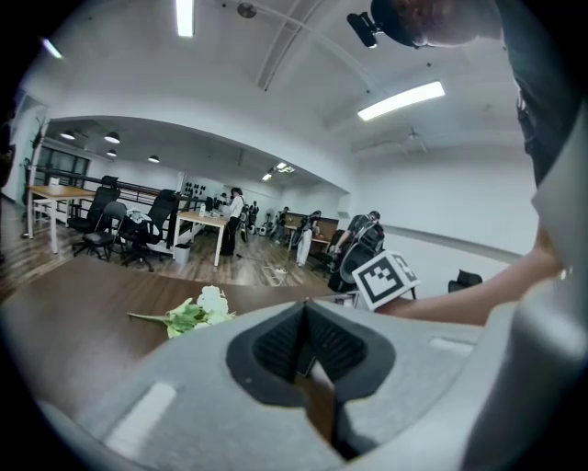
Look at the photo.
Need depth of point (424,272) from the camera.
1.91 metres

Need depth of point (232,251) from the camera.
2.90 metres

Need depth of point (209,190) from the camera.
4.64 metres

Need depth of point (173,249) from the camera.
1.87 metres

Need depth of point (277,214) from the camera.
5.64 metres

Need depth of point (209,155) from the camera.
4.09 metres

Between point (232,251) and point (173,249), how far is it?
1.23 metres

